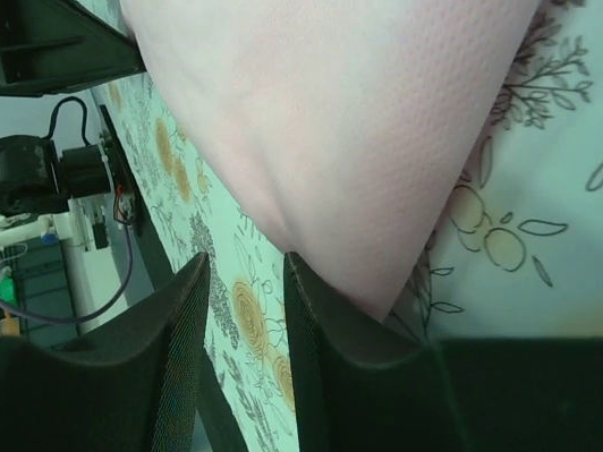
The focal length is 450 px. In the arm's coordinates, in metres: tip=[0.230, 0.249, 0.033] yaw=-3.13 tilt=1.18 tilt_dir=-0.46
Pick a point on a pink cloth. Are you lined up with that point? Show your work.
Pink cloth: at (331, 61)
Spot straight below the gripper: (297, 247)
Offset right in the picture ≈ 0.029 m
Offset up in the picture ≈ 0.067 m
Picture right, in the arm's axes = (cos(yaw), sin(yaw)) = (cos(-3.13), sin(-3.13)) = (-1.000, -0.012)
Picture up, in the arm's axes = (-sin(yaw), cos(yaw)) = (0.012, -1.000)
Move = offset right × picture right + offset up × picture up = 0.029 × (-1.000, -0.012) + 0.067 × (0.012, -1.000) = (-0.028, -0.067) m
New position = tip + move = (0.230, 0.249) + (-0.028, -0.067) = (0.202, 0.182) m
Distance to move = √((-0.028)² + (-0.067)²) = 0.073 m
Lined up (within 0.02 m)? 0.073 ≥ 0.02, so no
